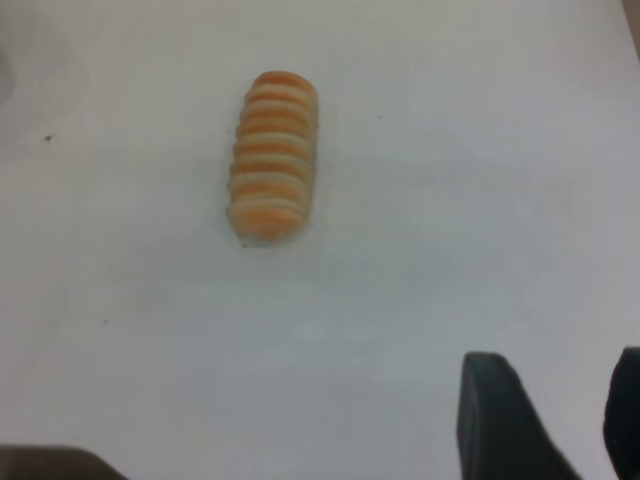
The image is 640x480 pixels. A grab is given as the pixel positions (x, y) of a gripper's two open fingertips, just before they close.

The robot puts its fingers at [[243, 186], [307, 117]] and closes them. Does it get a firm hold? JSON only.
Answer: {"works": false, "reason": "too_narrow"}

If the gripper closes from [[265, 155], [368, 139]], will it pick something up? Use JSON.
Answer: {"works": false, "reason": "finger_hits_object"}

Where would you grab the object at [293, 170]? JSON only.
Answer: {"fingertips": [[222, 157], [328, 165]]}

